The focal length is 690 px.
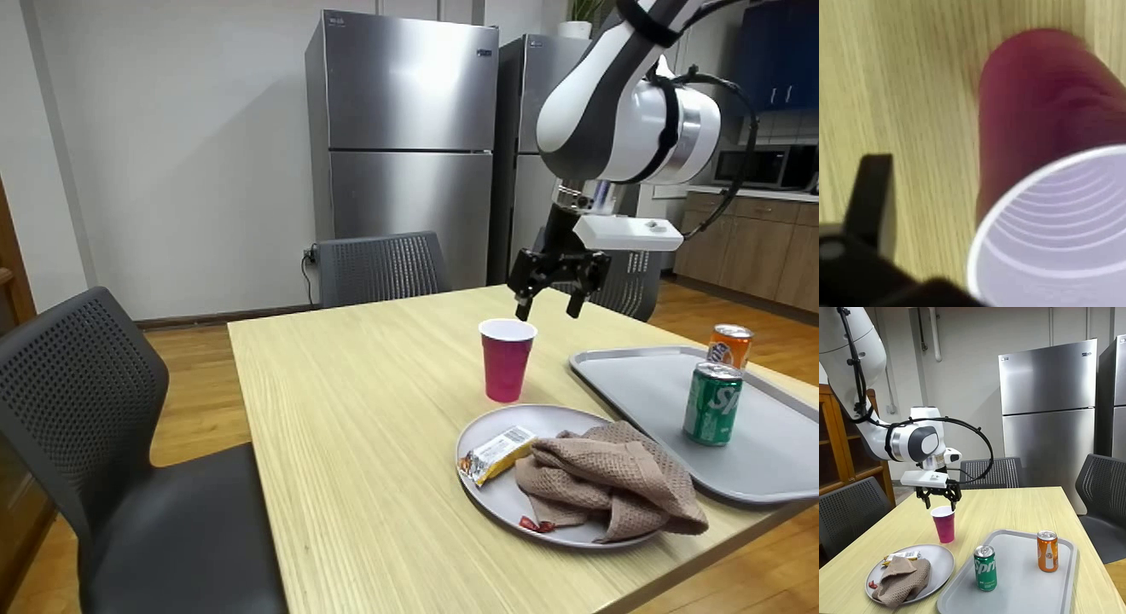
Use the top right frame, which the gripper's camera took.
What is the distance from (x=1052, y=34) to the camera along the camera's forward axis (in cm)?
30.5

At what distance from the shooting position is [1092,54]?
0.995 ft

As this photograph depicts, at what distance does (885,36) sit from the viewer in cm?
30.4

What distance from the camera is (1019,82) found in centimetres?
27.3

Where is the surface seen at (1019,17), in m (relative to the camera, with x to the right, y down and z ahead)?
(0.021, -0.061, 0.306)

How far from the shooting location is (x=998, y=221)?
27.5 centimetres

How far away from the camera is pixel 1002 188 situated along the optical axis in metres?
0.22

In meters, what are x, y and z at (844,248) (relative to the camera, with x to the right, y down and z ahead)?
(-0.021, 0.015, 0.113)

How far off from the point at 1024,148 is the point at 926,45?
10.2 centimetres

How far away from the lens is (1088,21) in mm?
312

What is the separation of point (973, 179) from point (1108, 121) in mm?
140

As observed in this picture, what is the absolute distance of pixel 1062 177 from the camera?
30.0 cm

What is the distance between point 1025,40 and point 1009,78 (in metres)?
0.03

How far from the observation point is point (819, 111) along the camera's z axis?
32.1 cm

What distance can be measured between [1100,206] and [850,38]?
0.13 meters

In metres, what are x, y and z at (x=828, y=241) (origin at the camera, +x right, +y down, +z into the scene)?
(-0.024, 0.014, 0.115)

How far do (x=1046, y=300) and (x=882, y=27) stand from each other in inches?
5.26

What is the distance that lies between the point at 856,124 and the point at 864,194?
0.20m
